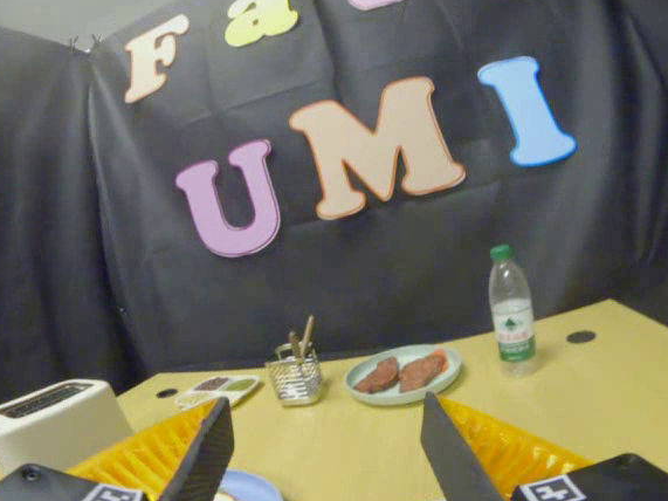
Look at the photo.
closer to viewer the spot at pixel column 434, row 60 vs the spot at pixel column 176, row 172: The spot at pixel column 434, row 60
closer to viewer the spot at pixel column 455, row 107 vs the spot at pixel column 259, row 278: The spot at pixel column 455, row 107
line length the spot at pixel column 259, row 278 to the spot at pixel column 453, row 219: 53.1 cm
